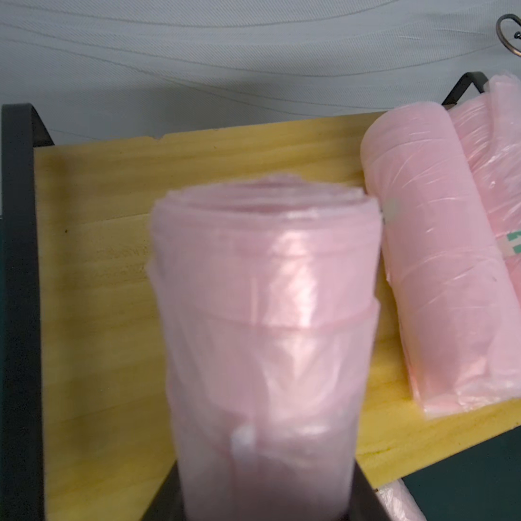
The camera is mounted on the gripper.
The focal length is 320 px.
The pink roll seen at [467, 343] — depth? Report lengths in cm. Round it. 13 centimetres or so.
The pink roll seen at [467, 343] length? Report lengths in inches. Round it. Approximately 5 inches.
